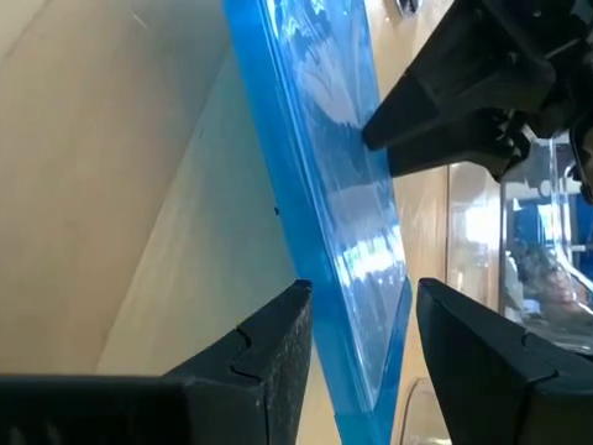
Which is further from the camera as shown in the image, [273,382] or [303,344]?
[303,344]

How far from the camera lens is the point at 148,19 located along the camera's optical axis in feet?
0.42

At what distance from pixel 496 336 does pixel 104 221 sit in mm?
98

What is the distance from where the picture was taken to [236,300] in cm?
14.8

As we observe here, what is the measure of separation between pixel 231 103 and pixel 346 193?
5.8cm

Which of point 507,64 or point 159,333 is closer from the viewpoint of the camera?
point 159,333

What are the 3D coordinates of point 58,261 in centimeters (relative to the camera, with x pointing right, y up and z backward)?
(-5.8, -1.0, -10.0)

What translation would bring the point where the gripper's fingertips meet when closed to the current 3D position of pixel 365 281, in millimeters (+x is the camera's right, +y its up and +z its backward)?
(9, -1, -35)

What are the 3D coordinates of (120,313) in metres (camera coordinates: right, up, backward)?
(-0.048, -0.025, -0.111)

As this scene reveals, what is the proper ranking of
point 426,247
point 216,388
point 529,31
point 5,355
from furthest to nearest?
1. point 426,247
2. point 529,31
3. point 5,355
4. point 216,388

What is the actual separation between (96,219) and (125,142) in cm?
2.4

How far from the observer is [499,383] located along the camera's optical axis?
6.0 cm

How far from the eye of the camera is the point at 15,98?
3.77 inches

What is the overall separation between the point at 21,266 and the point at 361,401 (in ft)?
0.32

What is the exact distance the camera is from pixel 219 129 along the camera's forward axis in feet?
0.49

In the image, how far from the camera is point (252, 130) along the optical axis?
0.17 metres

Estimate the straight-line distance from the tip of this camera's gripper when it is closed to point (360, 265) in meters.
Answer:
0.03

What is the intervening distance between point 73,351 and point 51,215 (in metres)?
0.03

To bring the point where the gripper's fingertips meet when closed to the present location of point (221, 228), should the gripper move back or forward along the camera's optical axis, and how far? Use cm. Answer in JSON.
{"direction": "forward", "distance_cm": 3.7}

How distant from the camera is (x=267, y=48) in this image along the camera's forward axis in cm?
10.7

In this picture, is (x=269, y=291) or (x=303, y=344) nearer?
(x=303, y=344)

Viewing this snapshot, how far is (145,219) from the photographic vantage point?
12.0cm

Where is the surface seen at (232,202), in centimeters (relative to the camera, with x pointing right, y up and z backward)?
(-2.4, 0.8, -15.2)

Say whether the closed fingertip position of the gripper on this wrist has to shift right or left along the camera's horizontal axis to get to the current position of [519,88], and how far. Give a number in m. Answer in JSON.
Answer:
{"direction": "right", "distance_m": 0.077}

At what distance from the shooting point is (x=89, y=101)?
110 millimetres

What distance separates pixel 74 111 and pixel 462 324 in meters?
0.11

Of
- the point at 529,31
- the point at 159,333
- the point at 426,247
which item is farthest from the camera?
the point at 426,247
